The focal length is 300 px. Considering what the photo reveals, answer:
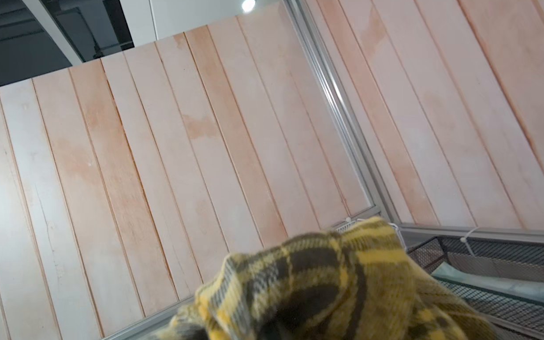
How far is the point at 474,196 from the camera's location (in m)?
0.49

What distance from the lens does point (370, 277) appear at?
0.08 m

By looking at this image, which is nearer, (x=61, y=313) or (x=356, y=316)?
(x=356, y=316)

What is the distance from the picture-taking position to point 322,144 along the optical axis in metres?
0.66

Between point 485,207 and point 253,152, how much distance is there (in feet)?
1.30

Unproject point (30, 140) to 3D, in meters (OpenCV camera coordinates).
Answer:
(-0.470, -0.054, 0.526)

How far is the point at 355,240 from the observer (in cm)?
8.6

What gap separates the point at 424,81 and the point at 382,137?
0.480ft

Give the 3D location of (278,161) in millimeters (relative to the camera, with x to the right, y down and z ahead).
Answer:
(10, -20, 637)

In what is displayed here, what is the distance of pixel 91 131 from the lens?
0.56 meters

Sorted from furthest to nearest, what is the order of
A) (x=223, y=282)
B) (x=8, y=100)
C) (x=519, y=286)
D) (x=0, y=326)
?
(x=8, y=100)
(x=0, y=326)
(x=519, y=286)
(x=223, y=282)

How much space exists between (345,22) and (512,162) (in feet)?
1.17

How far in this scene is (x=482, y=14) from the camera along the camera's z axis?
0.38m

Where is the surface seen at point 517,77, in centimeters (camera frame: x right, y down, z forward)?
(29.1, -10.5, 37.9)

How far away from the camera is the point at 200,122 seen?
0.61m

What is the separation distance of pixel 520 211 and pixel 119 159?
654mm

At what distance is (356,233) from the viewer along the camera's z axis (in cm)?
8.6

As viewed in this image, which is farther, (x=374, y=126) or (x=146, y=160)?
(x=374, y=126)

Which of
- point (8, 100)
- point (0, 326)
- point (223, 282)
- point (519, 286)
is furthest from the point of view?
point (8, 100)

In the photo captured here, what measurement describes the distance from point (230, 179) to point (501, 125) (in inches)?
17.32

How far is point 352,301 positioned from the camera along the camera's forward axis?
8.3 cm

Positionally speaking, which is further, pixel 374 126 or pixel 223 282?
pixel 374 126

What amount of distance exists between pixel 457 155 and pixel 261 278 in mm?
503
